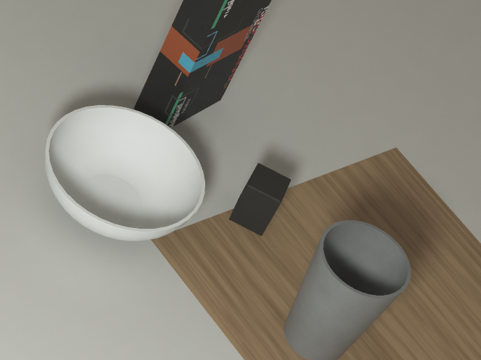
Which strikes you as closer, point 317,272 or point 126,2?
point 317,272

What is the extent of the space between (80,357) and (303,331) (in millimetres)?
192

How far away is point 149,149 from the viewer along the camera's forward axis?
147.9 centimetres

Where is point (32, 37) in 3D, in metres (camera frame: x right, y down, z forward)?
(-0.194, -0.134, 1.555)

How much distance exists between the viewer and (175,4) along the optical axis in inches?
65.45

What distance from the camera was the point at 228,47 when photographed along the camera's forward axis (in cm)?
150.4

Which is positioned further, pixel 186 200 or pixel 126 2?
pixel 126 2

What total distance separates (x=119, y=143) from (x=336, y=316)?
0.863 ft

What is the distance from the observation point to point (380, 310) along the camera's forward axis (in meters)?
1.357

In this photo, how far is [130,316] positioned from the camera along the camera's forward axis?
4.508ft

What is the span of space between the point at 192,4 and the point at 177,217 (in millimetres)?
185

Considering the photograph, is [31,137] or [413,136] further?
[413,136]

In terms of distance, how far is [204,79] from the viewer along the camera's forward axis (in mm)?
1515

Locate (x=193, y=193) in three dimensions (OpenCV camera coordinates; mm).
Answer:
(-41, 11, 1446)

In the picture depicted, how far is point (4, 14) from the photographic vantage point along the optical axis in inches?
61.50

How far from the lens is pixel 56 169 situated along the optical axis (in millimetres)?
1431

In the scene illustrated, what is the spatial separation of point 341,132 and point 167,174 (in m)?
0.226
